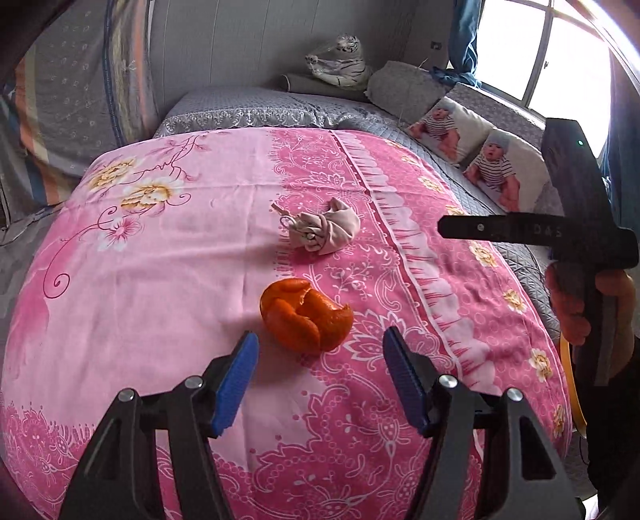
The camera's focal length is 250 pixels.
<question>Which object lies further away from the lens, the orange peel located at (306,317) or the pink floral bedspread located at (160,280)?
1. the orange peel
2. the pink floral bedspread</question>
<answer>2. the pink floral bedspread</answer>
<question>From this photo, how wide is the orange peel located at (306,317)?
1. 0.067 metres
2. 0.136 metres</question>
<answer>1. 0.067 metres</answer>
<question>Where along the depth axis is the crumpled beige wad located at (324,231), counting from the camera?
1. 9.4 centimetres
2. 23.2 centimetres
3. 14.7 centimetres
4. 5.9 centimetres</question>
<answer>2. 23.2 centimetres</answer>
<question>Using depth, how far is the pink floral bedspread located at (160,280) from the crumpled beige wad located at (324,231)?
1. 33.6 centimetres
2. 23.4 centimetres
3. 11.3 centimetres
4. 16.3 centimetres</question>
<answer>4. 16.3 centimetres</answer>
